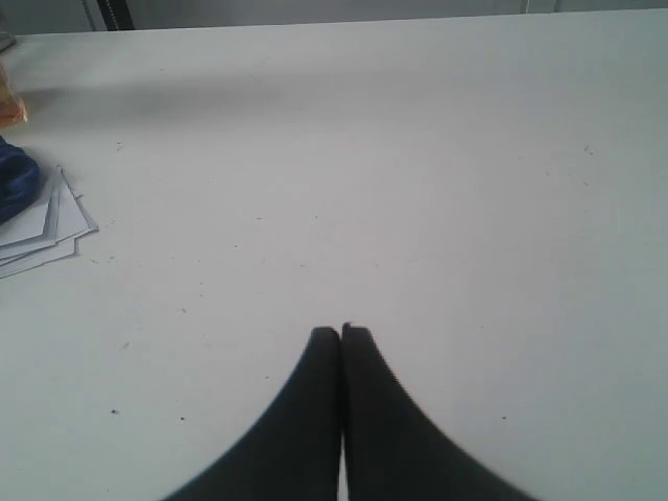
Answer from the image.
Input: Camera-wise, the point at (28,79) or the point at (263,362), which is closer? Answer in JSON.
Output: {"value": "point at (263,362)"}
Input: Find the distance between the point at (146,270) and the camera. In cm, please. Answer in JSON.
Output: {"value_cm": 32.5}
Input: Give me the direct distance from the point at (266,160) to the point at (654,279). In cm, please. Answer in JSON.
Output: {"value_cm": 28.2}
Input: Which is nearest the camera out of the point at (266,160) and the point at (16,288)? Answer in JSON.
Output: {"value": "point at (16,288)"}
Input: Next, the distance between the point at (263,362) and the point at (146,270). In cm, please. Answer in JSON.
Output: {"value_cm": 10.9}
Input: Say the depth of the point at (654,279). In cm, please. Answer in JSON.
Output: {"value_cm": 29.8}
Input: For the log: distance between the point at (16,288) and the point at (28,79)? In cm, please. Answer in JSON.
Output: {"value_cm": 35.9}
